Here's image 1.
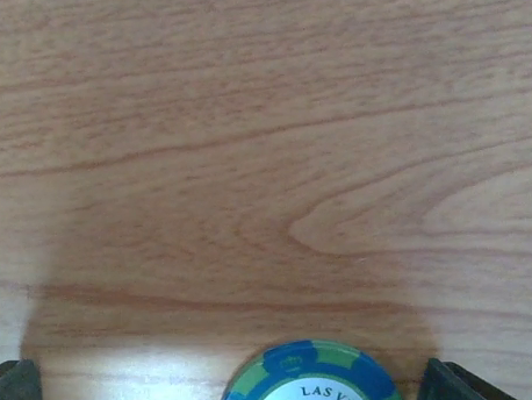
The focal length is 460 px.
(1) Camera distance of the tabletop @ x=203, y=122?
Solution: Approximately 8.6 cm
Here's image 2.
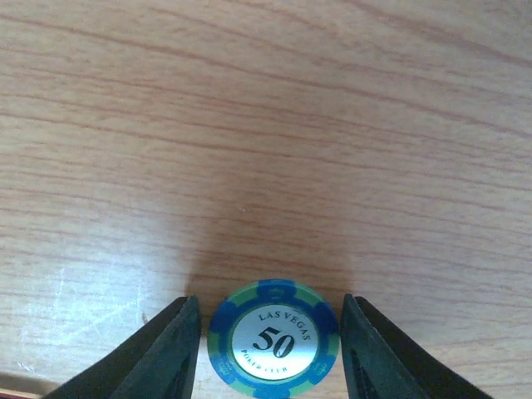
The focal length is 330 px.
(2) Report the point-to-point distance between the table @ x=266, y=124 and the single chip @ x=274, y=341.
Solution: Approximately 6.1 cm
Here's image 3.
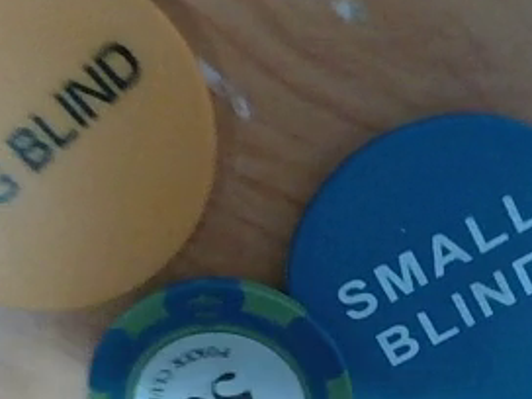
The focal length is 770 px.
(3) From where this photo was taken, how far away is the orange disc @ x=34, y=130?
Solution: Approximately 10.1 cm
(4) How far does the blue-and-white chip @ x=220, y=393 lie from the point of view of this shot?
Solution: Approximately 11.2 cm
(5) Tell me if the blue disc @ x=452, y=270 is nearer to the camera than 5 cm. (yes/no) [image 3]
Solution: No
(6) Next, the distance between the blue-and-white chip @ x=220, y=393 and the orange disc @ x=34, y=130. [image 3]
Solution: Approximately 4.7 cm
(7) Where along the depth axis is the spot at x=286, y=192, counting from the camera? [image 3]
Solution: Approximately 11.1 cm
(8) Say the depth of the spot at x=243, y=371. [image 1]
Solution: Approximately 9.3 cm
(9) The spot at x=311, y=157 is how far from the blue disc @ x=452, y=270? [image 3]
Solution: Approximately 2.6 cm
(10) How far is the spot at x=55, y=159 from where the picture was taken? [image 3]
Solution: Approximately 10.3 cm
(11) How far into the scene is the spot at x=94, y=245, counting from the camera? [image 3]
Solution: Approximately 10.6 cm
